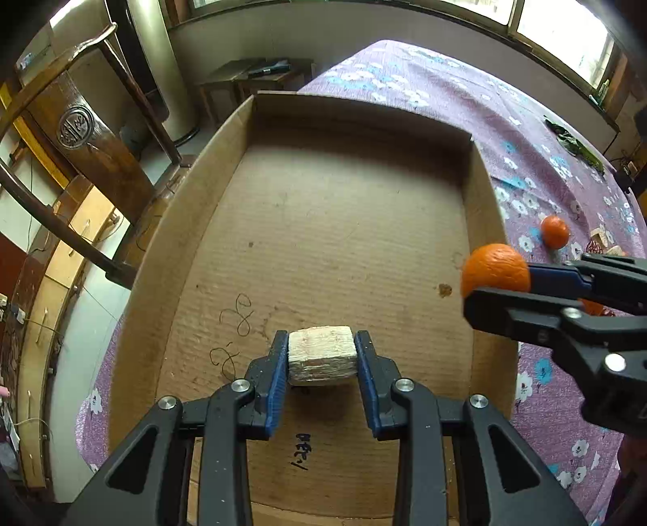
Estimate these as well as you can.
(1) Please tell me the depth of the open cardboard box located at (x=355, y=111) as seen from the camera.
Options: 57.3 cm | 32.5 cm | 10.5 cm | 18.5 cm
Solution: 18.5 cm
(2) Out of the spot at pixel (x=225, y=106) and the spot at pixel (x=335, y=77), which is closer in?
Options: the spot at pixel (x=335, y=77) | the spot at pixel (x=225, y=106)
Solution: the spot at pixel (x=335, y=77)
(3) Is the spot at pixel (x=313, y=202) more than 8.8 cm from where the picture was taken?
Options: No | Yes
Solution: Yes
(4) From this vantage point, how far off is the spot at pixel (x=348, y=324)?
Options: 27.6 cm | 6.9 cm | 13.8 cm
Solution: 13.8 cm
